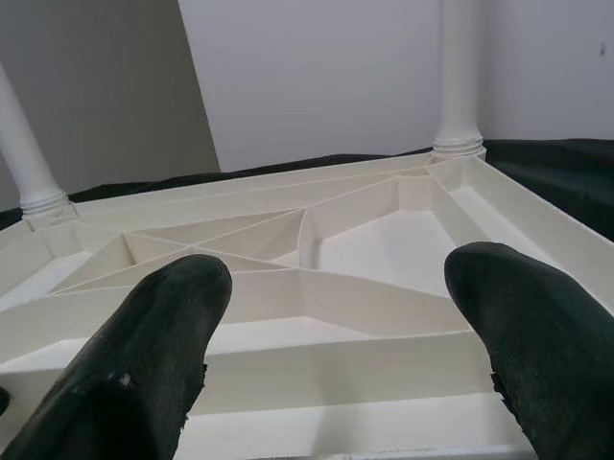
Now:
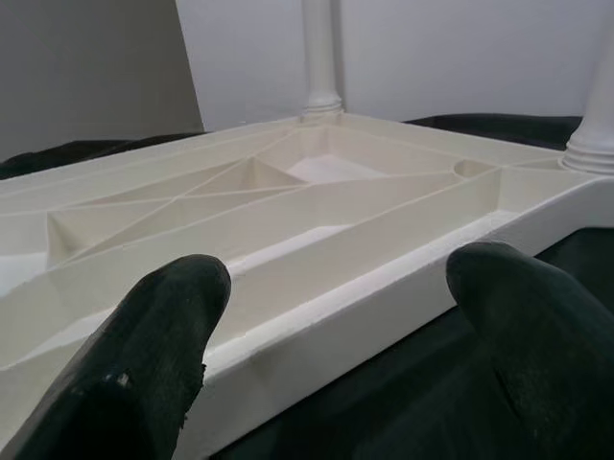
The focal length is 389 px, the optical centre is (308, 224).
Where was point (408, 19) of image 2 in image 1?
[400, 55]
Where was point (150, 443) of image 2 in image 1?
on the gripper
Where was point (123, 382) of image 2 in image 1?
on the gripper
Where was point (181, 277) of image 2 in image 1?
on the gripper
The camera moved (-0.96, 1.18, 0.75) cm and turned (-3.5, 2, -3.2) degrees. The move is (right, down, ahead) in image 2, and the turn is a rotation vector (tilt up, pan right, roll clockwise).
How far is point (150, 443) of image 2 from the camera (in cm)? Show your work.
Match in image 1: it moves with the camera, so can't triangulate
Estimated depth: about 6.0 cm
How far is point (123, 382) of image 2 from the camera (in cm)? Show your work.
Match in image 1: it moves with the camera, so can't triangulate
Estimated depth: about 5.6 cm
